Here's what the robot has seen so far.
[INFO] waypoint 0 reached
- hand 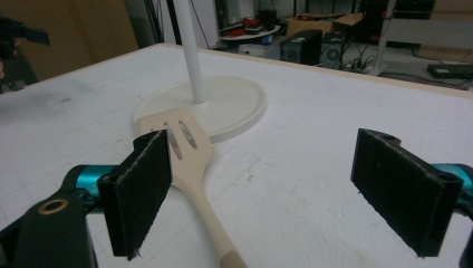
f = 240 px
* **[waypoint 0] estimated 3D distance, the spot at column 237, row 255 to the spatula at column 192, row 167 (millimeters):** 106
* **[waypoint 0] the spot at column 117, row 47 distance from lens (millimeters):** 1936
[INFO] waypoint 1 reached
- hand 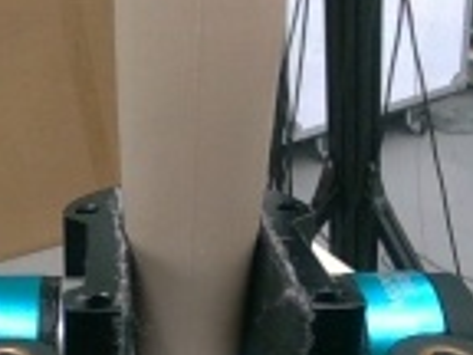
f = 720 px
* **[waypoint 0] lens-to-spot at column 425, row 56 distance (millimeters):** 1983
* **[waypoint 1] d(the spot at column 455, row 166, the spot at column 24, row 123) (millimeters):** 1355
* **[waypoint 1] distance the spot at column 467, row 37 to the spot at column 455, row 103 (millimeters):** 243
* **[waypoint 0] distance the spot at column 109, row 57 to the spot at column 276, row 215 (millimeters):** 2116
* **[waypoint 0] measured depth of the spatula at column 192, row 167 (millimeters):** 259
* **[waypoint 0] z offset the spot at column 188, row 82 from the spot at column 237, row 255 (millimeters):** 268
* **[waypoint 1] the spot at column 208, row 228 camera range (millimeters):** 89
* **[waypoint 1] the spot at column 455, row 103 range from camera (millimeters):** 2848
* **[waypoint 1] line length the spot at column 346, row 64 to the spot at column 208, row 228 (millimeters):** 1375
